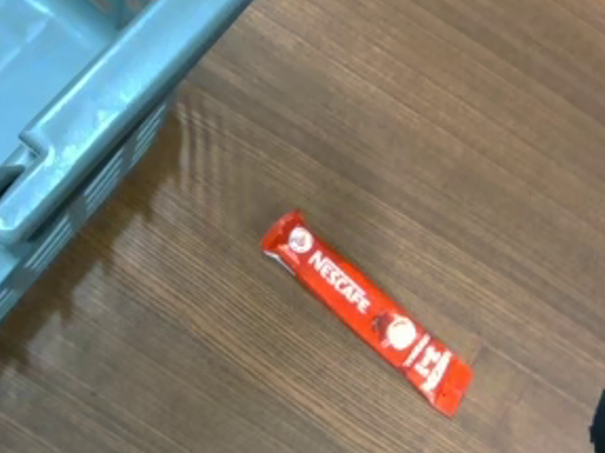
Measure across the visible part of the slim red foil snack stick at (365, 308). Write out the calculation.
Physical size ≈ 15.5 cm
Opposite edges: (274, 224), (460, 395)
Size in pixels = √((460 − 274)² + (395 − 224)²) = 253 px
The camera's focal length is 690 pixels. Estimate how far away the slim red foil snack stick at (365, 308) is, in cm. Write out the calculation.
Depth = focal length × physical size ÷ size in pixels = 690 × 15.5 ÷ 253 = 42.3 cm
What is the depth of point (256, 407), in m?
0.403
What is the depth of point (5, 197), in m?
0.130
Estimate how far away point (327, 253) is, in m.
0.424
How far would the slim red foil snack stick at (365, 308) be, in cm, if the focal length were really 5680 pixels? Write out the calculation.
Depth = focal length × physical size ÷ size in pixels = 5680 × 15.5 ÷ 253 = 348.0 cm
